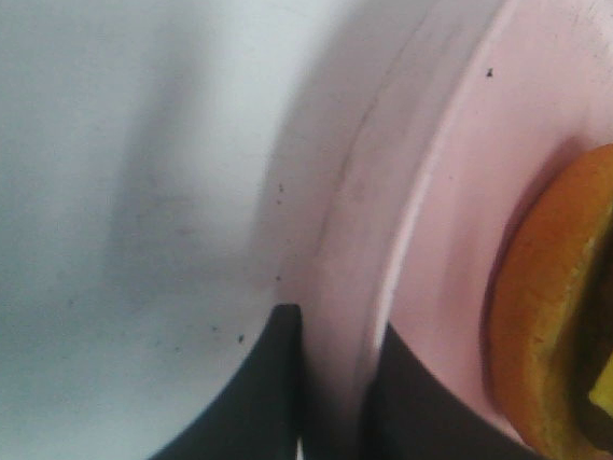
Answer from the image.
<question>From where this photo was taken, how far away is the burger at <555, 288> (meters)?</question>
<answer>0.142m</answer>
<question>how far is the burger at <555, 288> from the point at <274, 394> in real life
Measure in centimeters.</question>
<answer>9.3cm</answer>
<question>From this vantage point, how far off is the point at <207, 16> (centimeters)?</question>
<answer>11.4cm</answer>
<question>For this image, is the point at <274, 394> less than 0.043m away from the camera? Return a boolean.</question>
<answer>false</answer>
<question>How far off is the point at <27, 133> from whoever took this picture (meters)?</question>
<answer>0.099m</answer>
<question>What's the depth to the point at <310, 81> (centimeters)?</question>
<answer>13.5cm</answer>
